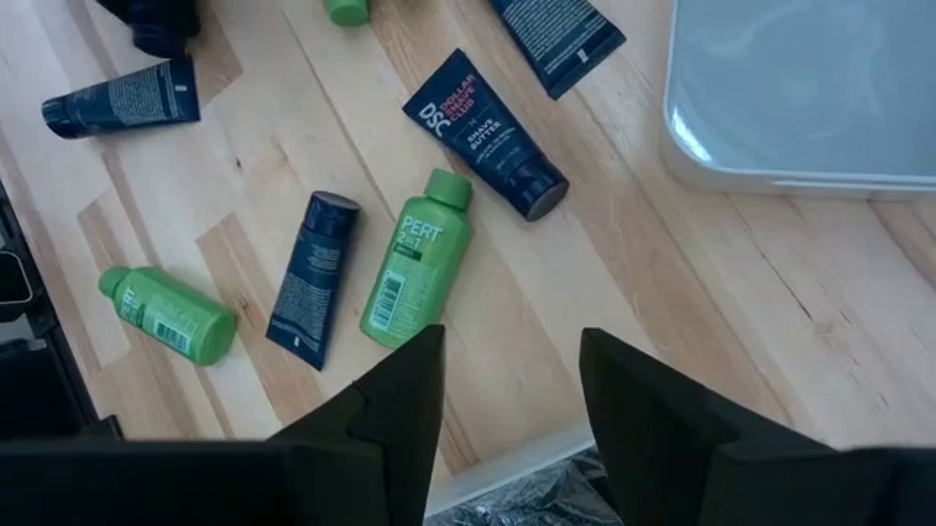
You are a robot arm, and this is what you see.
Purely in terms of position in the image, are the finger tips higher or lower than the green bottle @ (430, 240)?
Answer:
lower
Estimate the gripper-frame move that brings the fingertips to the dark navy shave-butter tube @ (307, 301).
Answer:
0.105 m to the left, 0.060 m down and 0.157 m forward
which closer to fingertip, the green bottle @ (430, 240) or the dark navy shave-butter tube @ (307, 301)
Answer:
the green bottle
